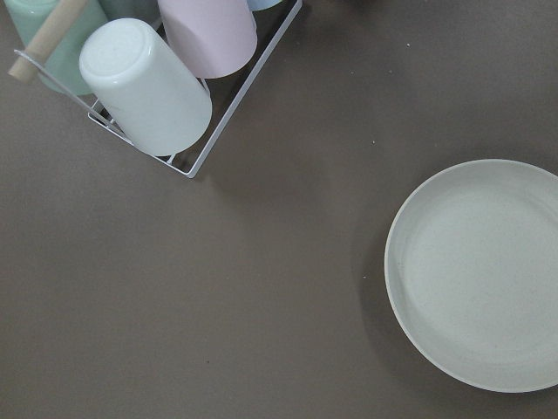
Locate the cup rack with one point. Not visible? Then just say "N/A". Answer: (232, 108)
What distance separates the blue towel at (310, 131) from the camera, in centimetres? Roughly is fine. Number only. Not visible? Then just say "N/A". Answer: N/A
